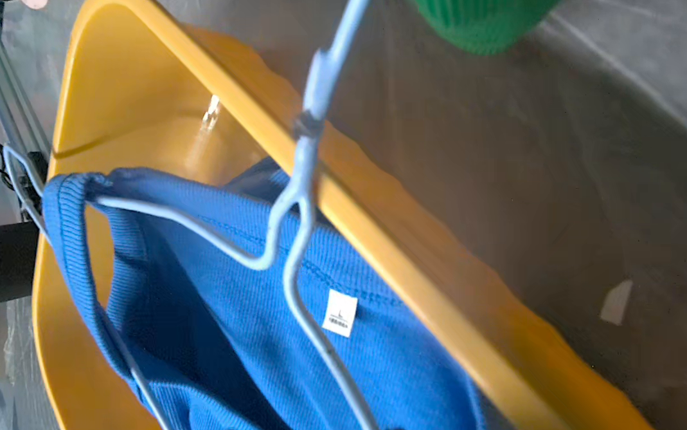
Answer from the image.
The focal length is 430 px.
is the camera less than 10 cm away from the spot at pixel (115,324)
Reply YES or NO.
NO

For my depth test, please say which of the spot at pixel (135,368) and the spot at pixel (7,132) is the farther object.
the spot at pixel (7,132)

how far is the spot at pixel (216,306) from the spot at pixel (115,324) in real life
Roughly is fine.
5 cm

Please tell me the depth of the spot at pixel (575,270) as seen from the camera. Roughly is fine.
14 cm

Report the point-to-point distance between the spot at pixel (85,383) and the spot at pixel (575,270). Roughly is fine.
28 cm

